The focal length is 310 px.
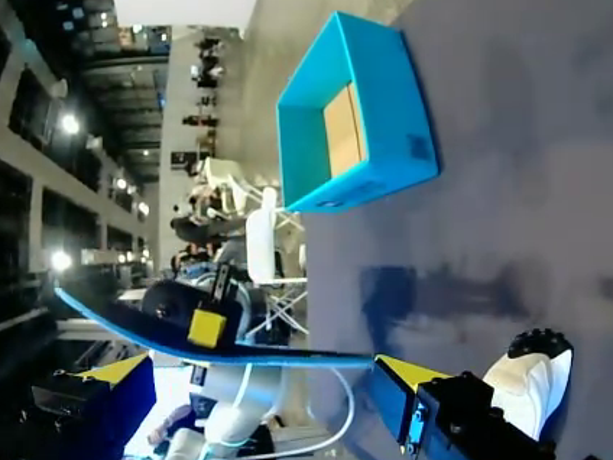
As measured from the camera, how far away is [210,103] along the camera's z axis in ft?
21.951

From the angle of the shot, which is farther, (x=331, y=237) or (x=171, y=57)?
(x=171, y=57)

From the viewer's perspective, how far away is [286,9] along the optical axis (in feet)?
10.370

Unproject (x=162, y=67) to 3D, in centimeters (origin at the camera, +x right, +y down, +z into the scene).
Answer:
(-339.6, -414.1, 617.4)

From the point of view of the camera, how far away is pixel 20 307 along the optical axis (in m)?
3.759

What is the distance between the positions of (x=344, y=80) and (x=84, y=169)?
776.9 cm

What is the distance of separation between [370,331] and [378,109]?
454mm

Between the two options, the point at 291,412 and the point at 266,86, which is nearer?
the point at 291,412

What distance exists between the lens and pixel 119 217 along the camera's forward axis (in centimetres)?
670.4

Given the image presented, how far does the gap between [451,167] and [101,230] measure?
26.359ft

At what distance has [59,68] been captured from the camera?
4541 mm

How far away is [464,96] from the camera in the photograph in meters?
0.382

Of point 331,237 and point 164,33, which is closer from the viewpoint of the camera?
point 331,237

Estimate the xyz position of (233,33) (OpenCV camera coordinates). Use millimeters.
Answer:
(-1478, -4487, 5736)

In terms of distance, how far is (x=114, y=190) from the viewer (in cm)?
666.7

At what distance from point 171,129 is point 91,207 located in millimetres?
2848

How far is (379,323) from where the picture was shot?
602mm

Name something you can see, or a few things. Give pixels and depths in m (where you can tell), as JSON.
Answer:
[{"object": "shoe", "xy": [526, 378]}, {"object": "insole", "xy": [129, 327], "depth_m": 0.167}]
